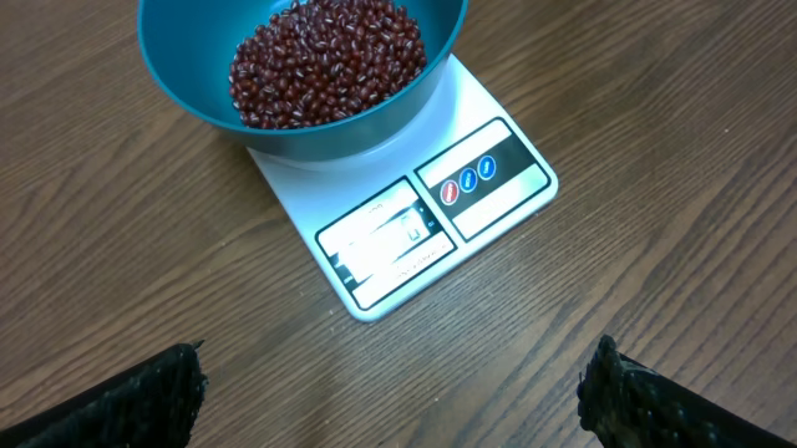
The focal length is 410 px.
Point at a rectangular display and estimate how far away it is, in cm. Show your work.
Pixel: (386, 242)
Endpoints: (338, 274), (430, 211)
Span in pixels = sqrt((430 - 338)**2 + (274 - 211)**2) = 112 px
Physical span ~ 6.7 cm
Distance = focal length * physical span / span in pixels = 410 * 6.7 / 112 = 24.5 cm
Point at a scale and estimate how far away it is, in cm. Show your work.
Pixel: (396, 209)
Endpoints: (306, 241), (504, 112)
Span in pixels = sqrt((504 - 306)**2 + (241 - 112)**2) = 236 px
Physical span ~ 15.1 cm
Distance = focal length * physical span / span in pixels = 410 * 15.1 / 236 = 26.2 cm
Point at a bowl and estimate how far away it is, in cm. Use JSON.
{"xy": [192, 31], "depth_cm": 23.4}
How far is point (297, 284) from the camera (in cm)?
25.7
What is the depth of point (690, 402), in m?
0.07
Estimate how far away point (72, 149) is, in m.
0.30
